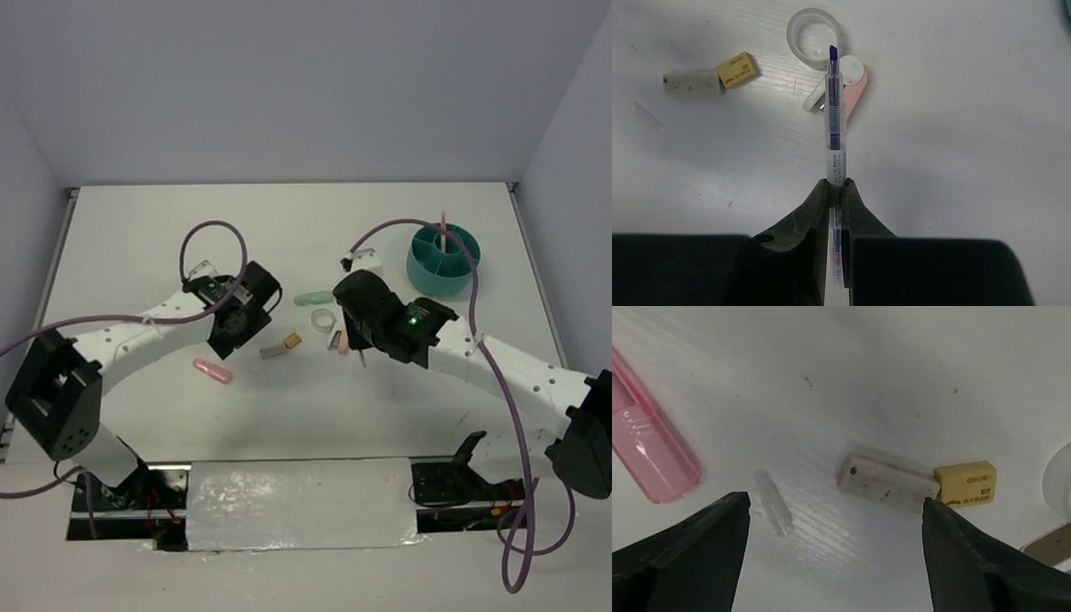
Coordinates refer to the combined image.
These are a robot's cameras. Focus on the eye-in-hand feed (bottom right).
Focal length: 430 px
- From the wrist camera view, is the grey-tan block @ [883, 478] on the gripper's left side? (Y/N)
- N
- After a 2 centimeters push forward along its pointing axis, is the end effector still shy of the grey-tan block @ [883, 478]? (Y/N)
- Y
